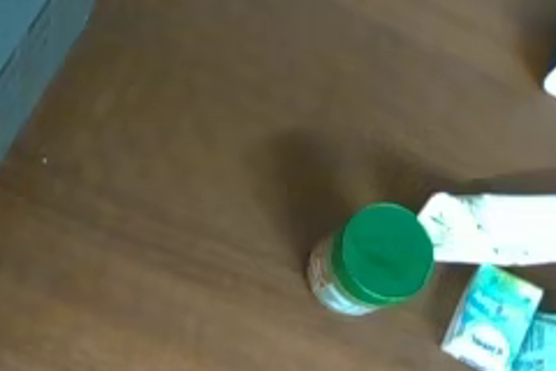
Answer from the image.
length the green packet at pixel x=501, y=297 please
0.075 m.
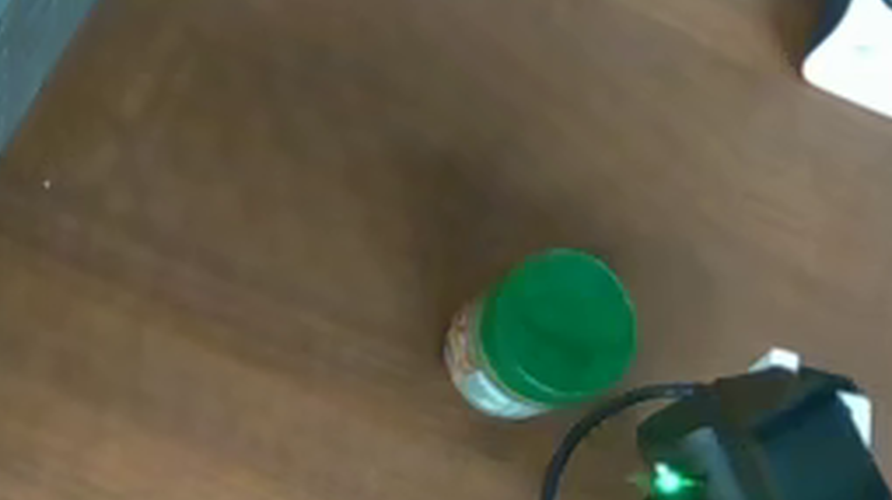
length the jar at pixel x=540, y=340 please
0.092 m.
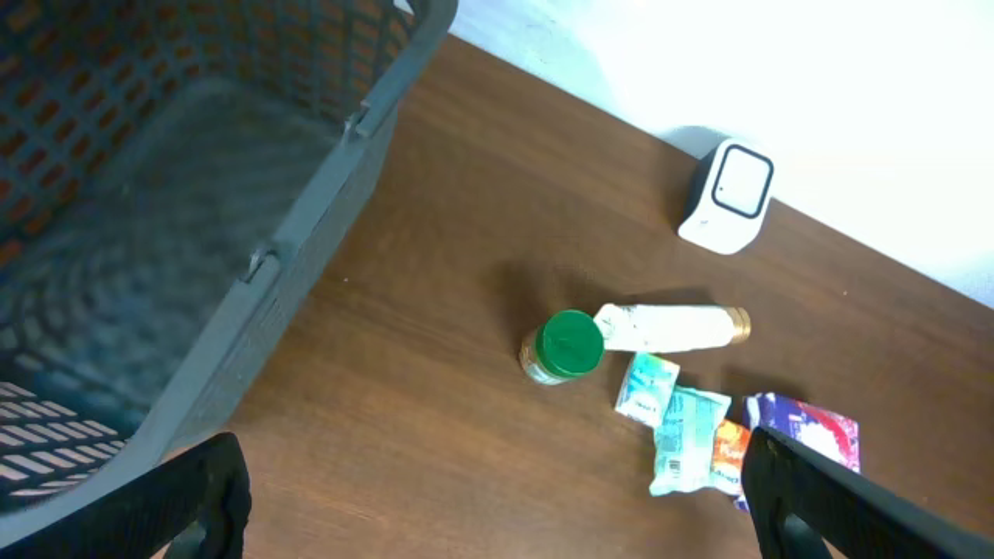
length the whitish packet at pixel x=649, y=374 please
0.077 m.
